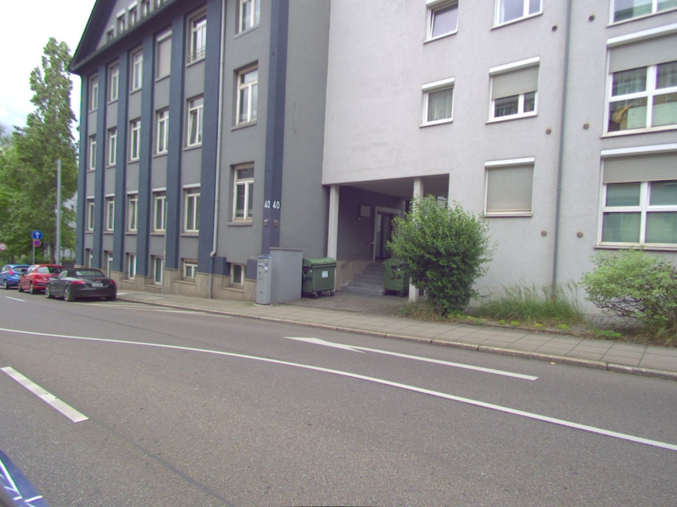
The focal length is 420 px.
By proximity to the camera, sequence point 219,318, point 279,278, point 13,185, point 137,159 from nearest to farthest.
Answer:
1. point 219,318
2. point 279,278
3. point 137,159
4. point 13,185

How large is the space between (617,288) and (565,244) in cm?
318

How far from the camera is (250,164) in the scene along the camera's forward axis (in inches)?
645

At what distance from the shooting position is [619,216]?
35.0ft

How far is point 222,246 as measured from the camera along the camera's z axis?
17083 mm

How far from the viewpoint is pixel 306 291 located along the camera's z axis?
50.5 feet

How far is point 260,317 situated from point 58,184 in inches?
1321

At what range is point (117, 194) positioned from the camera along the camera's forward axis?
77.1 feet

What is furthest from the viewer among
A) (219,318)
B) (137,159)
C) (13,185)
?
(13,185)

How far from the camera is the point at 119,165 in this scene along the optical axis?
2341 cm

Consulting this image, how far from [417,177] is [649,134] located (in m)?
6.31

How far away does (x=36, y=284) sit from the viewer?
66.7 ft

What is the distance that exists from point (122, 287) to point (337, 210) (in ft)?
44.0

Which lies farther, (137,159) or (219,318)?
(137,159)

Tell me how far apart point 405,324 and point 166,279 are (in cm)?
1341

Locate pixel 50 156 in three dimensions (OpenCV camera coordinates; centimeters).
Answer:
(-2461, -808, 3581)

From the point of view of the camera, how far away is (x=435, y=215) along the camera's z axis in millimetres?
10949

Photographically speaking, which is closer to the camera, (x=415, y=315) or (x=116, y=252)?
(x=415, y=315)

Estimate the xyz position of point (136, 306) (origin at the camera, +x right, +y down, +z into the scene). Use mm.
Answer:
(-7622, 1943, 15879)

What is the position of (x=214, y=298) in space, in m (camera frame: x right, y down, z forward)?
(-5.03, 1.77, 17.08)

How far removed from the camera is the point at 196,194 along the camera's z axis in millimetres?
20245

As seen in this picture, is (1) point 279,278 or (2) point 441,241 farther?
(1) point 279,278

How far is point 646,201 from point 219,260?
14055 millimetres
